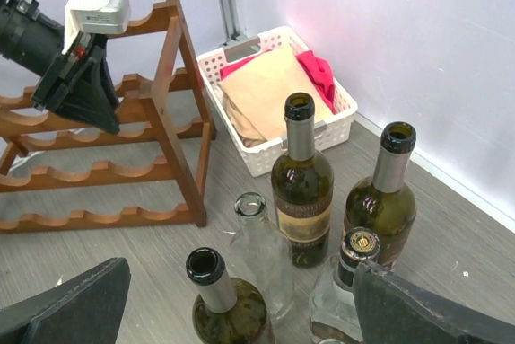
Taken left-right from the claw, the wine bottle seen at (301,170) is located 0.07m right.
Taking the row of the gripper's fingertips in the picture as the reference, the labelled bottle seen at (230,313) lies below it.
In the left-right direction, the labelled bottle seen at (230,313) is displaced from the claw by 0.01m left.
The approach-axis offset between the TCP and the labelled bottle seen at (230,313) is 0.08m.
